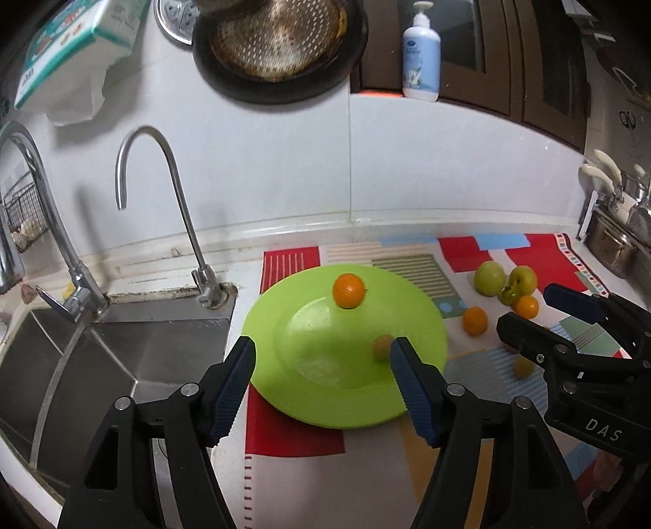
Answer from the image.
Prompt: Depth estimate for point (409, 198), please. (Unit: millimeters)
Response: Approximately 383 mm.

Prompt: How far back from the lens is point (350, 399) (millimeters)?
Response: I'd say 201 mm.

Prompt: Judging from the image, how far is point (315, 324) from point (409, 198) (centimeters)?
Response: Approximately 25.9 cm.

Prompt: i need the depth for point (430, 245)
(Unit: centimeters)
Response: Around 39.2 cm.

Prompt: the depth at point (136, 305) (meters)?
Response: Roughly 0.345 m from the viewpoint.

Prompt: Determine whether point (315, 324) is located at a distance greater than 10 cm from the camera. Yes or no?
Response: Yes

